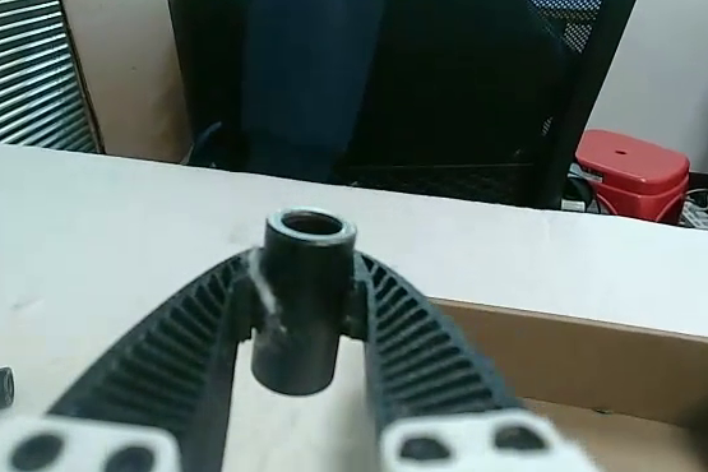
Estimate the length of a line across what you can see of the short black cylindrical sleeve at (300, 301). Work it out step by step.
Physical size ~ 2.0 cm
Edge pixels: (259, 299), (349, 304)
Apparent size = sqrt((349 - 259)**2 + (304 - 299)**2) = 90 px
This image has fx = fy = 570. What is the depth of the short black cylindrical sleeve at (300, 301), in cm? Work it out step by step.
Depth = focal length * physical size / apparent size = 570 * 2.0 / 90 = 12.7 cm
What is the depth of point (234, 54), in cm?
66.5
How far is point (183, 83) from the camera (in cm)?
178.2
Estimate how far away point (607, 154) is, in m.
1.526
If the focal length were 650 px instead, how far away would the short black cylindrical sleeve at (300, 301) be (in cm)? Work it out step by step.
Depth = focal length * physical size / apparent size = 650 * 2.0 / 90 = 14.4 cm
